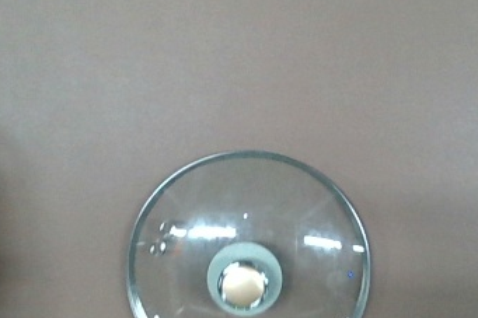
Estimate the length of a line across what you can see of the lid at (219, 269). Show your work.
Physical size ≈ 24.0 cm
Edge pixels: (128, 269), (369, 269)
Size in pixels = 369 − 128 = 241 px
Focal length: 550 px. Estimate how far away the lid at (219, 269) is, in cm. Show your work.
Distance = focal length × physical size ÷ size in pixels = 550 × 24.0 ÷ 241 = 54.8 cm
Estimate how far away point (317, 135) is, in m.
0.527
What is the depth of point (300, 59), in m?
0.519
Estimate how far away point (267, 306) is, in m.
0.508
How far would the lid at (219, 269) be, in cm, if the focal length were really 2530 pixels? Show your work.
Distance = focal length × physical size ÷ size in pixels = 2530 × 24.0 ÷ 241 = 252.0 cm
